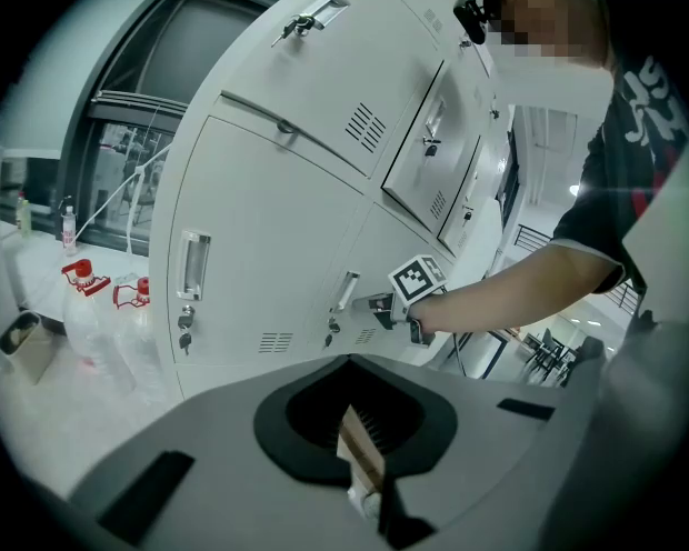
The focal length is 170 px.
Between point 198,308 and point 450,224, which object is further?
point 450,224

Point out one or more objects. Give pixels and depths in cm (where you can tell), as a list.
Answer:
- handle [346, 291]: 37.4 cm
- cup [20, 339]

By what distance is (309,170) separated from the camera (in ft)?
0.725

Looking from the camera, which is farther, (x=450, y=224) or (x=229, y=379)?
(x=450, y=224)

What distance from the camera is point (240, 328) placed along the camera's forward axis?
277 millimetres

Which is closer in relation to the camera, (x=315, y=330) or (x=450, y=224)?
(x=315, y=330)

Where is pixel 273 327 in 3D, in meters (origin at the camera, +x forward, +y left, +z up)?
(0.317, 0.143, -0.105)

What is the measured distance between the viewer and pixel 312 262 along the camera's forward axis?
0.983ft

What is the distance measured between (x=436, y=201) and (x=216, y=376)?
689mm

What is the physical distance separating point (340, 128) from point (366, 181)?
99mm

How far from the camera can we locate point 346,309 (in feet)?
1.340

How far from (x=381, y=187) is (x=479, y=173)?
46.6 cm

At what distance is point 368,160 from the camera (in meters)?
0.259

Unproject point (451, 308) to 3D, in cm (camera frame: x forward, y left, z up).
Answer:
(24.3, -17.2, -5.2)

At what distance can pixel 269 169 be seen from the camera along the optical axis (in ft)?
0.632

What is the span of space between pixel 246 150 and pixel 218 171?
0.142 feet

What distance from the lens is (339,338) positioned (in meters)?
0.453

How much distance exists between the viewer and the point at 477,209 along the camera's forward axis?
0.563m
